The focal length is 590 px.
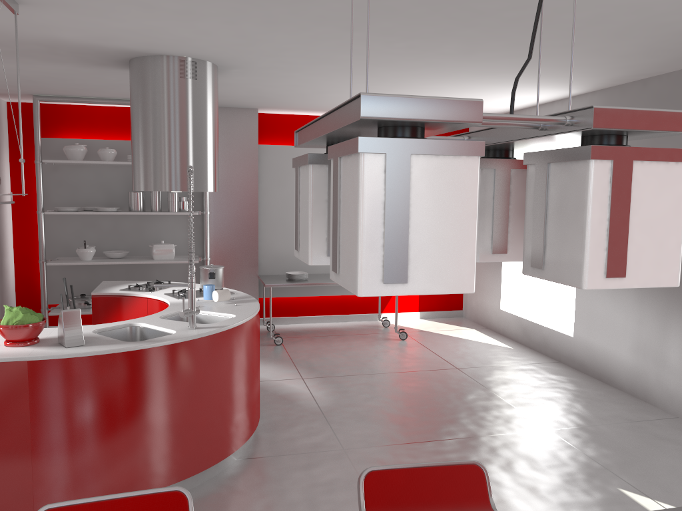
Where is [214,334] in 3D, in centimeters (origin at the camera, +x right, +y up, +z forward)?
(-71, -44, 331)

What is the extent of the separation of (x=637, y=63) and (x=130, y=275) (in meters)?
5.35

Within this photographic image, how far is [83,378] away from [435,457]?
215 cm

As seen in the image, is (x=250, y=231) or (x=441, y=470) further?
(x=250, y=231)

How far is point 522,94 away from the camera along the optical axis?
5.58m

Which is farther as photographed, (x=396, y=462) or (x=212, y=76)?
(x=212, y=76)

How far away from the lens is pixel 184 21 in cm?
331

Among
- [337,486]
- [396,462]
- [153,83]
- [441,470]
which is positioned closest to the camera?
[441,470]

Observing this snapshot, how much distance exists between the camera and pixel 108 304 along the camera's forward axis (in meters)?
4.50

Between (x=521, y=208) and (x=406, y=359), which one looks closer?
(x=521, y=208)

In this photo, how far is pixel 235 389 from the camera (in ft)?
11.6

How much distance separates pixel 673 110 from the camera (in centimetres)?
51

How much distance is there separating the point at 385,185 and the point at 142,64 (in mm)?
4204

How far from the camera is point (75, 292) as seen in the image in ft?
21.4

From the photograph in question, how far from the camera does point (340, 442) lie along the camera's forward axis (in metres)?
3.93

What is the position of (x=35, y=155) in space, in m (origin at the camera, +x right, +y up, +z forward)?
(-3.09, 1.02, 5.98)

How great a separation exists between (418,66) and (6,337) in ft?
10.6

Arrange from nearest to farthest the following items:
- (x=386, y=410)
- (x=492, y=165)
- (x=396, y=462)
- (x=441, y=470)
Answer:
(x=492, y=165)
(x=441, y=470)
(x=396, y=462)
(x=386, y=410)

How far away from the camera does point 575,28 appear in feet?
11.0

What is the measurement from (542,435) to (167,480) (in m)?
2.51

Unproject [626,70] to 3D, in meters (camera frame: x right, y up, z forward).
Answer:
(2.14, 1.39, 4.44)

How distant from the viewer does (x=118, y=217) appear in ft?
21.5

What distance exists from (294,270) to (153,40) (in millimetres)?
3757
